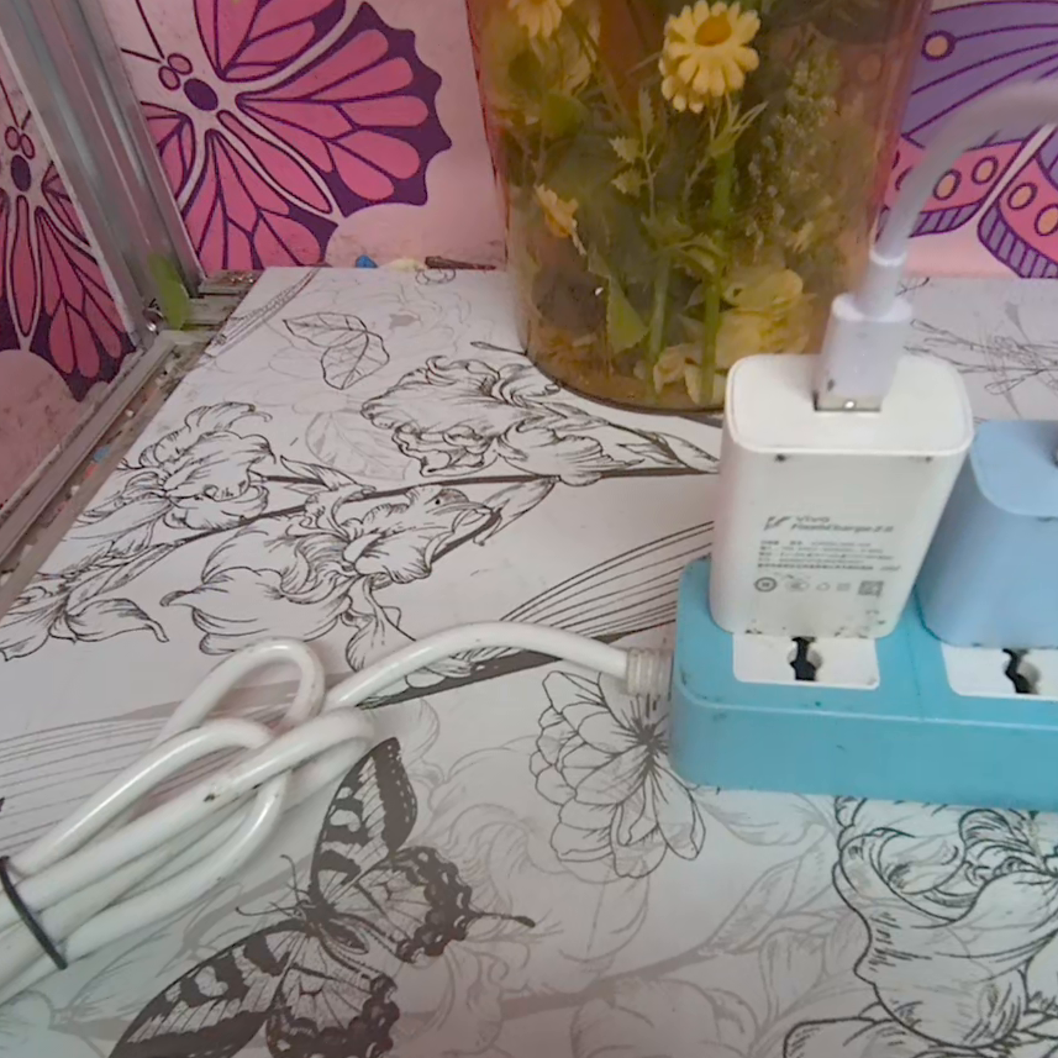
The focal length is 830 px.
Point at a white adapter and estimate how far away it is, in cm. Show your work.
Location: (820, 516)
Edge pixels: (719, 486), (944, 507)
Span in pixels = √((944 − 719)² + (507 − 486)²) = 226 px
Real span ≈ 4.6 cm
Distance from the camera = focal length × real span ÷ span in pixels = 830 × 4.6 ÷ 226 = 16.9 cm
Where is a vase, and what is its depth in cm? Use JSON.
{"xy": [690, 169], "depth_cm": 25.4}
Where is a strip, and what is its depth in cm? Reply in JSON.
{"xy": [1001, 732], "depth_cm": 18.8}
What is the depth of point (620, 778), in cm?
21.6
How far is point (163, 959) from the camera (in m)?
0.19
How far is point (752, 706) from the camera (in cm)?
19.3
